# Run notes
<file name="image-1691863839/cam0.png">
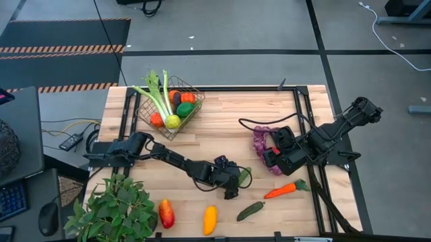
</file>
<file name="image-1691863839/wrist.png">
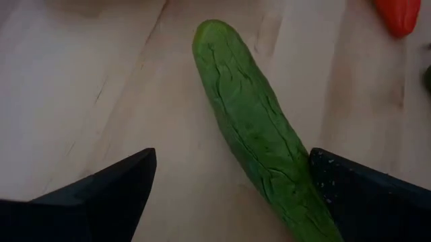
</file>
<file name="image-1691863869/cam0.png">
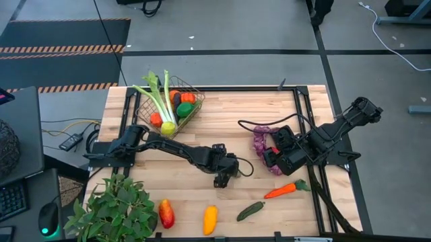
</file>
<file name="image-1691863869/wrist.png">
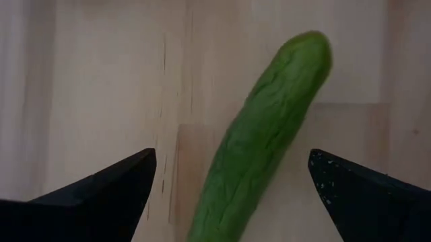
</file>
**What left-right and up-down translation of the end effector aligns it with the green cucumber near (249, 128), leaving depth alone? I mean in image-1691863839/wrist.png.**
5 millimetres right, 19 millimetres up

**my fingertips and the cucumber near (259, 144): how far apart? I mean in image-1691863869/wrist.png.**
17 millimetres

